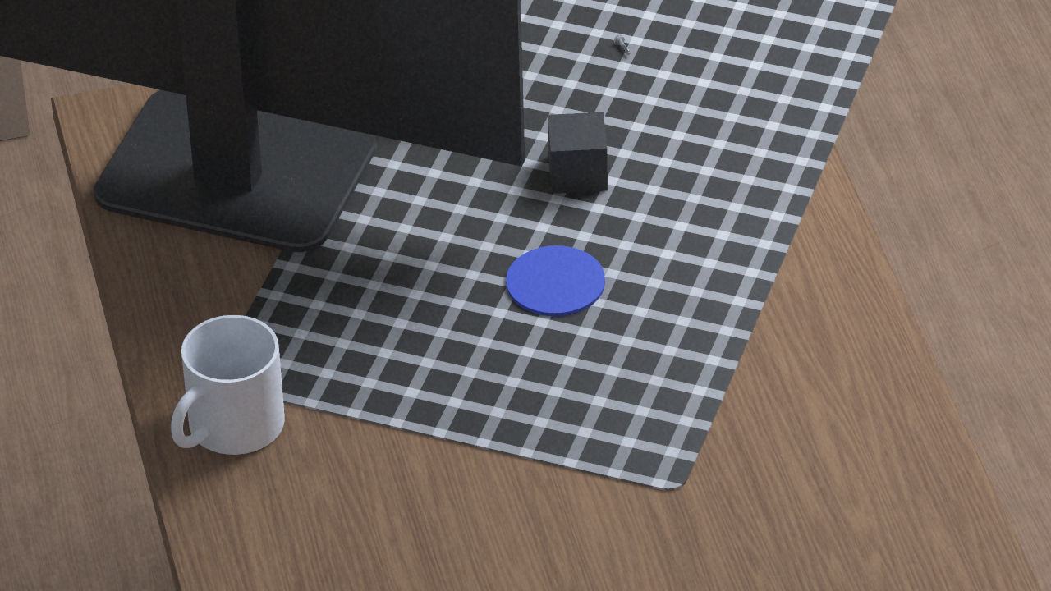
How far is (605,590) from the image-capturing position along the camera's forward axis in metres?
3.417

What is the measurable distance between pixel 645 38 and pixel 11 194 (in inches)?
44.64

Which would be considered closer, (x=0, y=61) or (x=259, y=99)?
(x=259, y=99)

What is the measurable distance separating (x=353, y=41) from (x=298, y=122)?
0.688 feet

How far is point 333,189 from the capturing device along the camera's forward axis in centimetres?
375.9

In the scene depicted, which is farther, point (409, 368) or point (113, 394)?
point (113, 394)

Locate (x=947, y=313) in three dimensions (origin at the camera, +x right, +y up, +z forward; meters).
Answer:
(0.460, -0.020, 4.635)

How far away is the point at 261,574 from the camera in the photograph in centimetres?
343.8

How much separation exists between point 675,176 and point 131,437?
960 millimetres

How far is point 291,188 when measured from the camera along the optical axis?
3.761m

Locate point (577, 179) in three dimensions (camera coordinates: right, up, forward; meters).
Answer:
(0.046, 0.103, 3.754)

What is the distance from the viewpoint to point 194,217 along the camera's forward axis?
3735mm

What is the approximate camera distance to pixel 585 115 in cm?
376.5

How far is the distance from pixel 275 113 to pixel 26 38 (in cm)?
23.6

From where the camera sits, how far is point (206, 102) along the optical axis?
3703 millimetres

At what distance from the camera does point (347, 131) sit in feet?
12.517

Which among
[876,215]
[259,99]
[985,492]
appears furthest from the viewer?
[876,215]
